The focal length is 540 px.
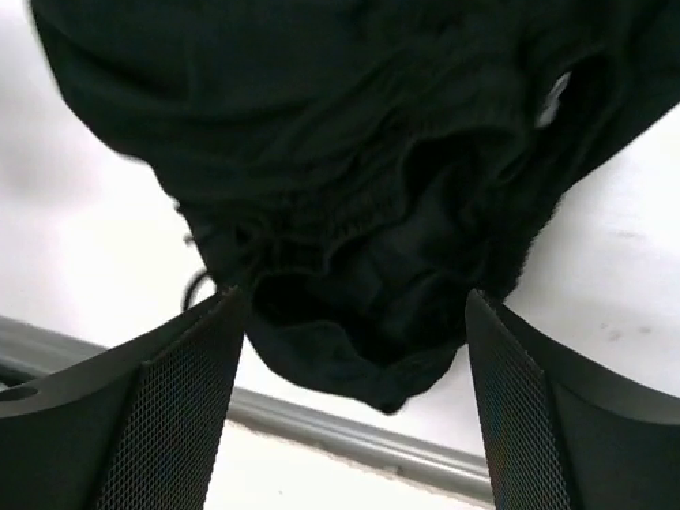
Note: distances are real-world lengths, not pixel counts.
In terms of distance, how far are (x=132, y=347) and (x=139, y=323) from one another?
32.9 centimetres

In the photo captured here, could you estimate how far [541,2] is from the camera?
0.226 meters

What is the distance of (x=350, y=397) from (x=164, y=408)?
0.230 metres

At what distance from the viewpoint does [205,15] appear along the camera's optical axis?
0.961ft

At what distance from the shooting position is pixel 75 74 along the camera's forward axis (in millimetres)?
348

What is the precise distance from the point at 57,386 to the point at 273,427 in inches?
12.66

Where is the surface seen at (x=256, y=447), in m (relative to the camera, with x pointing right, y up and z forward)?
(-0.060, -0.140, 0.396)

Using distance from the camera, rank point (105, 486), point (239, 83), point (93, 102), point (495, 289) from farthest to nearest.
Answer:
point (93, 102) > point (239, 83) > point (495, 289) > point (105, 486)

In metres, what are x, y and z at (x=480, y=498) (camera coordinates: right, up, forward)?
(0.089, -0.154, 0.335)

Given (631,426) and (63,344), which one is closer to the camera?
(631,426)

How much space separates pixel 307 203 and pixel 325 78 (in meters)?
0.070

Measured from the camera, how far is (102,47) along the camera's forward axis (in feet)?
1.092

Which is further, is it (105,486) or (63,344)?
(63,344)

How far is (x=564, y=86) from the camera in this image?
0.241 metres

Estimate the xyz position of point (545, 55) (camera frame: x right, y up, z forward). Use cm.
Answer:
(9.3, 9.1, 23.3)

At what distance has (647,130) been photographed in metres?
0.231

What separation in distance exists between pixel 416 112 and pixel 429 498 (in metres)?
0.245

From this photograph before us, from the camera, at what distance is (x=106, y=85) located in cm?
34.1

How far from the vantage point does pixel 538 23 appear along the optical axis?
0.753 ft

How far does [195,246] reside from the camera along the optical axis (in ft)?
1.189

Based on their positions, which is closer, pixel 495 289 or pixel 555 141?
pixel 555 141

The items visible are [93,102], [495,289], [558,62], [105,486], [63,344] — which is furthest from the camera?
[63,344]
